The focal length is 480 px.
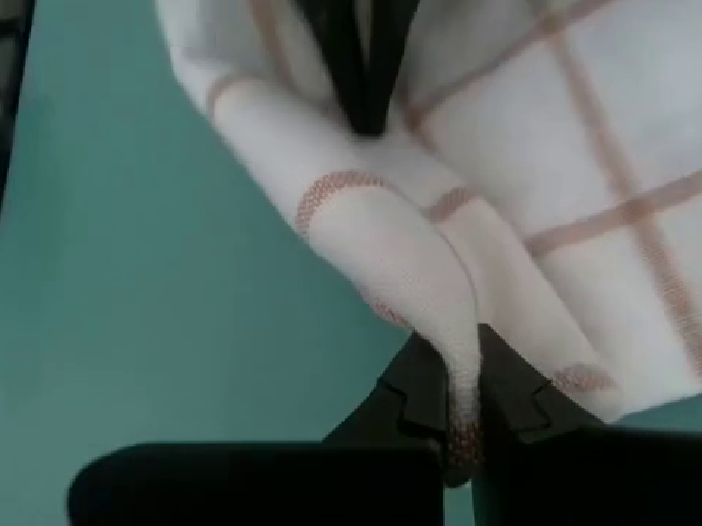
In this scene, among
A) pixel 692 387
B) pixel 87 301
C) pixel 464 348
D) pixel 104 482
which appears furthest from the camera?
pixel 87 301

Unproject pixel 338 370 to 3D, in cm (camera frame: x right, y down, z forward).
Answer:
(-0.5, 4.6, 20.7)

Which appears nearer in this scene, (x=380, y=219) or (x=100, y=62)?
(x=380, y=219)

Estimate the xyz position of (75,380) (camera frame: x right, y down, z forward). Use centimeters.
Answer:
(-15.2, 6.5, 27.8)

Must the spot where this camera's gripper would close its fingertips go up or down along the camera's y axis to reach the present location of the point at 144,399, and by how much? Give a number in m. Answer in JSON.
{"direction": "down", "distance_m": 0.051}

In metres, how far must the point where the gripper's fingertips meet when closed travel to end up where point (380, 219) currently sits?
0.033

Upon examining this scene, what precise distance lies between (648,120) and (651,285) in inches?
2.05

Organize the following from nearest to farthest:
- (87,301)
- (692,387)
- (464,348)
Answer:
(464,348) < (692,387) < (87,301)

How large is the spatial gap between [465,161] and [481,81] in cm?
3.0

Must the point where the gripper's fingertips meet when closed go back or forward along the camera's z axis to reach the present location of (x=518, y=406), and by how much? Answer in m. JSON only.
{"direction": "back", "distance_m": 0.042}

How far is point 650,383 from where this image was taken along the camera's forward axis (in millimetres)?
132

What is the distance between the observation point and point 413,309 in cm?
10.1

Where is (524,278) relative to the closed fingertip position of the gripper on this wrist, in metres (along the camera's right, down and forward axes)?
(0.028, -0.015, 0.023)

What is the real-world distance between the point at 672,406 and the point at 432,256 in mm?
105

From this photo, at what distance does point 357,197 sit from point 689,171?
0.103 meters

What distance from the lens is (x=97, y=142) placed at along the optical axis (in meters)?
0.291

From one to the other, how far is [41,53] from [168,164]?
138mm

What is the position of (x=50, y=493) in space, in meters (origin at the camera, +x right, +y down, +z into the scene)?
(-0.165, 0.127, 0.277)

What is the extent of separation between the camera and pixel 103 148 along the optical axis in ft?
0.947

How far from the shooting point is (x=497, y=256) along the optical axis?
13.4 centimetres

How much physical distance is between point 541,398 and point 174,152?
0.243 meters

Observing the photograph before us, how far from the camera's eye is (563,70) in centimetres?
15.3

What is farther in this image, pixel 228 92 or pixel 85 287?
pixel 85 287

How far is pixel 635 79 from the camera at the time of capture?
0.144 meters

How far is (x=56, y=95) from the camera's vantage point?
12.19 inches

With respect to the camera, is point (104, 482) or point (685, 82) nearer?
point (104, 482)

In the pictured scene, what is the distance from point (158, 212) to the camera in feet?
0.866
